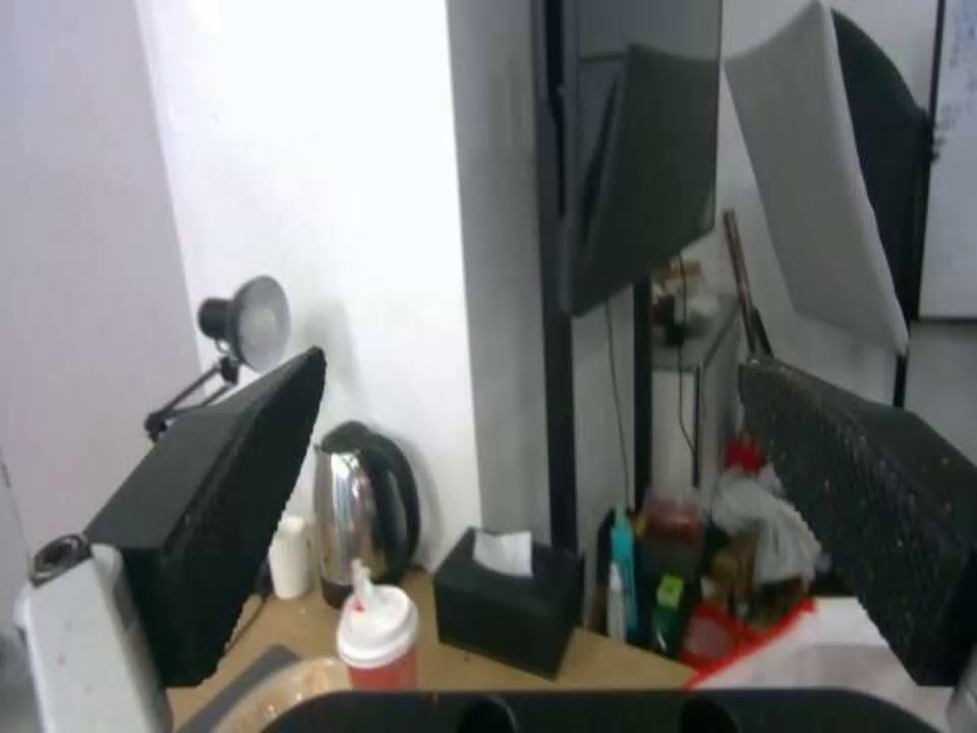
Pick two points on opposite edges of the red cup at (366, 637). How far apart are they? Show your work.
Actual size ≈ 8.6 cm
Edges: (337, 637), (416, 637)
Size in pixels = 416 − 337 = 79 px
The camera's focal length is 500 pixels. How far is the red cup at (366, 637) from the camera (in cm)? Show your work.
Depth = focal length × actual size / size in pixels = 500 × 8.6 / 79 = 54.4 cm
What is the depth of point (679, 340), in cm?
193.3
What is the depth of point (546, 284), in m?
0.83
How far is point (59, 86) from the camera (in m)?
1.01
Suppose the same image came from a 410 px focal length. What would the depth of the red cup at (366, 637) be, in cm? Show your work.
Depth = focal length × actual size / size in pixels = 410 × 8.6 / 79 = 44.6 cm
